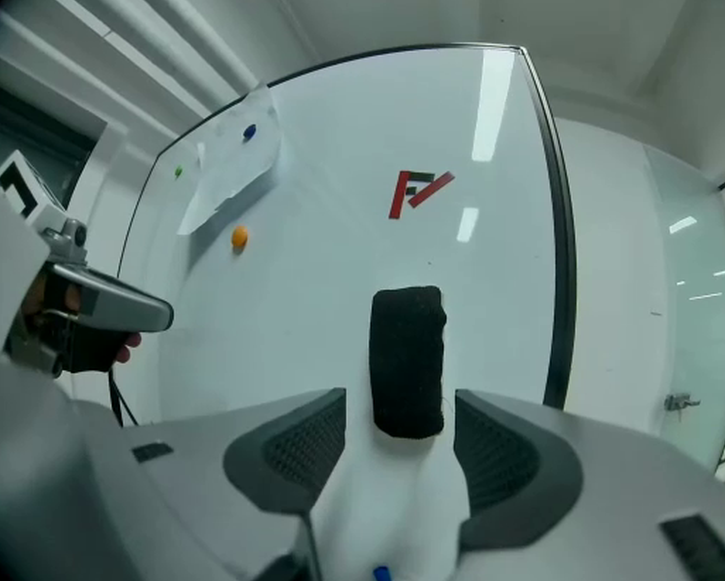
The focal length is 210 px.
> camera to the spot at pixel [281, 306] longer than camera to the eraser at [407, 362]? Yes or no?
yes
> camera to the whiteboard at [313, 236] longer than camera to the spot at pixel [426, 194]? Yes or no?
yes
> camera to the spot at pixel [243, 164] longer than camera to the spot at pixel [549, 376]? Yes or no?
yes
